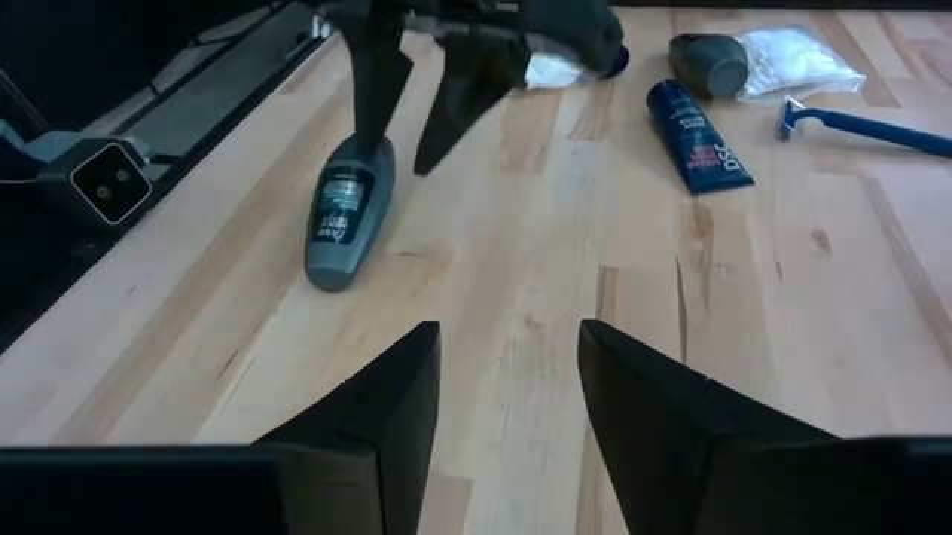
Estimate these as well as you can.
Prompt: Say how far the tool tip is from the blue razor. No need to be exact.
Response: About 388 millimeters.

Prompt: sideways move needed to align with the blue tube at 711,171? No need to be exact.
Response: 149 millimeters right.

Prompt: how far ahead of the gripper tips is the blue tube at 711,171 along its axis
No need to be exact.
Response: About 230 millimeters.

